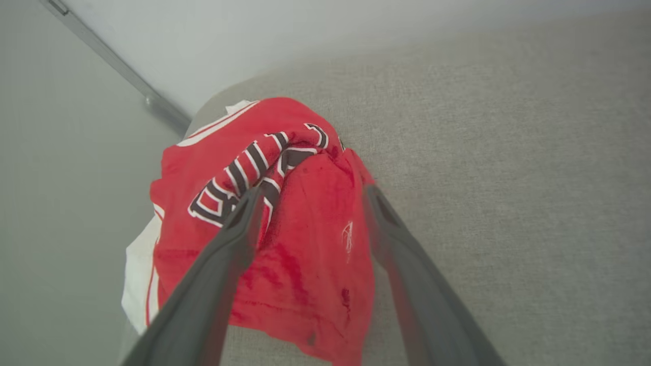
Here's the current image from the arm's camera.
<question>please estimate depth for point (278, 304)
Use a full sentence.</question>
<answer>Looking through the camera, point (278, 304) is about 17cm away.</answer>
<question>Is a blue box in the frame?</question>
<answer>No</answer>
